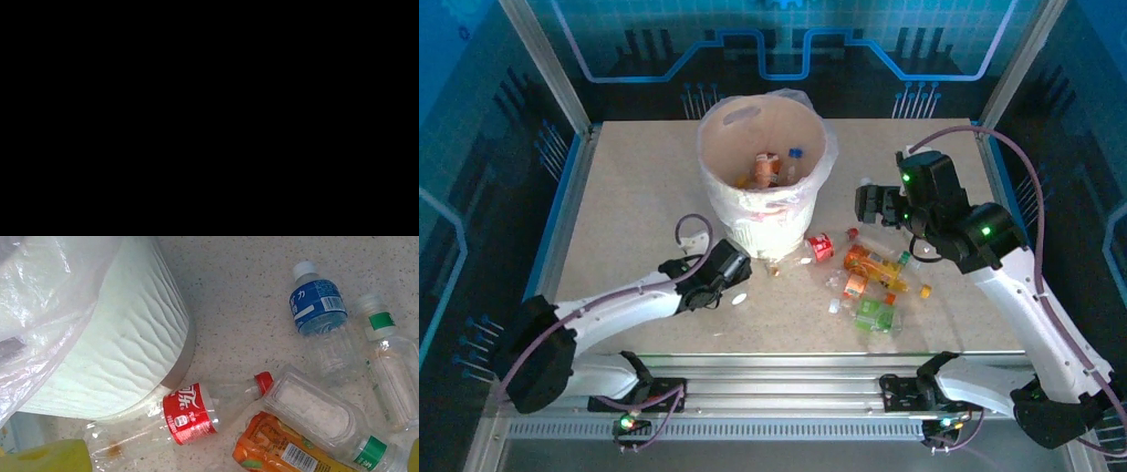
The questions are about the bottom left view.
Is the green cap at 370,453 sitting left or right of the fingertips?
right
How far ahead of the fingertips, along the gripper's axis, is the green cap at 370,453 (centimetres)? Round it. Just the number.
17
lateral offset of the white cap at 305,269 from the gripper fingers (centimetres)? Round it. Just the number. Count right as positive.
8
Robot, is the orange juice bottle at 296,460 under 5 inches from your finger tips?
No
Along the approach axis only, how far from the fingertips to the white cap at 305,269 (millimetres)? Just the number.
338
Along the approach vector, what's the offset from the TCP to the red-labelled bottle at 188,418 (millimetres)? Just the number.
207
